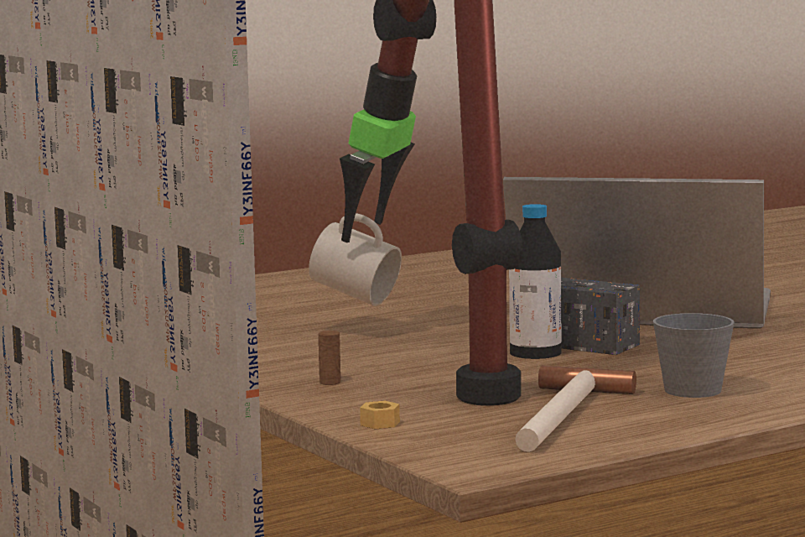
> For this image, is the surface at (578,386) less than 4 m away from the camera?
Yes
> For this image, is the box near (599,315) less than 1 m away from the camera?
No
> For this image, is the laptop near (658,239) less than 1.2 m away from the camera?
No
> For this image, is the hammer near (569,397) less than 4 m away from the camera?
Yes
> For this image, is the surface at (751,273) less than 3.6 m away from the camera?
Yes
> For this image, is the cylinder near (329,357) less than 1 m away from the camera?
No
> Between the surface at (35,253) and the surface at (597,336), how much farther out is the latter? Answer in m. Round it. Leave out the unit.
0.3
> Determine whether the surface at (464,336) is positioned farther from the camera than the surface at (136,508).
Yes
